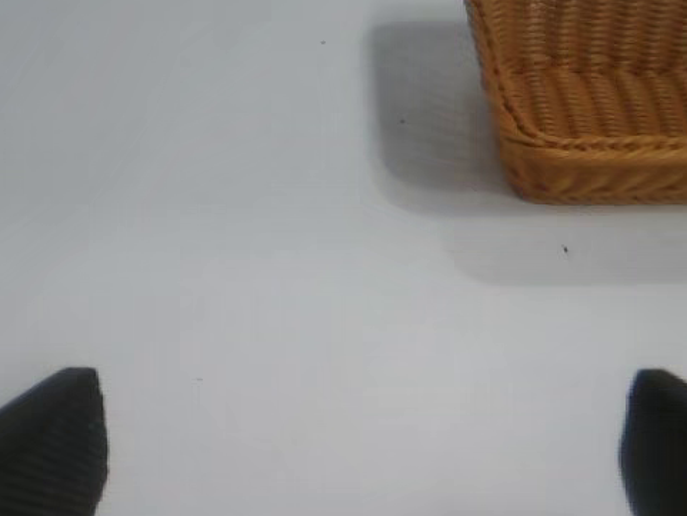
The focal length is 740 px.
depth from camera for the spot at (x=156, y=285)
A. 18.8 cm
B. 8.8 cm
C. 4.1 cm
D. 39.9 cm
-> D. 39.9 cm
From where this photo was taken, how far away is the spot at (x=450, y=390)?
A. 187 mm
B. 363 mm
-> B. 363 mm
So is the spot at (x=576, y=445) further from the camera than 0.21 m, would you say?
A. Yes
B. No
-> A. Yes
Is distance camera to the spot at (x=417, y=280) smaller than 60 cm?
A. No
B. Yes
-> B. Yes
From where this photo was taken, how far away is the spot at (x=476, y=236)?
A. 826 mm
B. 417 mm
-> B. 417 mm
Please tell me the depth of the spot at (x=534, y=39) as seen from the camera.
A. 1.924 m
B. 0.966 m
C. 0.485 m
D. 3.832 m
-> C. 0.485 m
